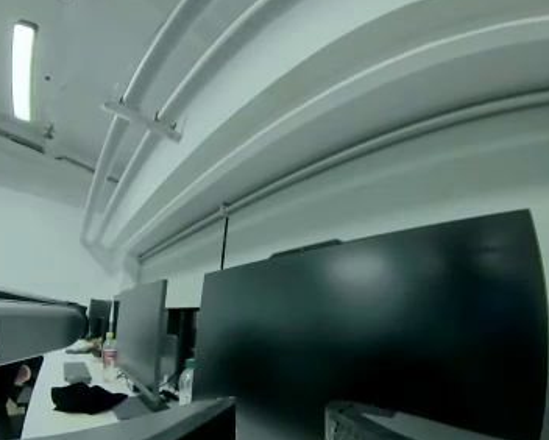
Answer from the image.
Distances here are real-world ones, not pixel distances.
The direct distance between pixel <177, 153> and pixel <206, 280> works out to 50 in.
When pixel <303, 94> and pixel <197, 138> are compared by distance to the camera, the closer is pixel <303, 94>.
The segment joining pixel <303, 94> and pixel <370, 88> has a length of 13 in.
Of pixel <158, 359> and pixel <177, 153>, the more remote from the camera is pixel <177, 153>.
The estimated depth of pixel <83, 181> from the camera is 117 in.
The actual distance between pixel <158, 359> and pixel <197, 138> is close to 46 in.
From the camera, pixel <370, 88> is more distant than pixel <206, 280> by 9 in.
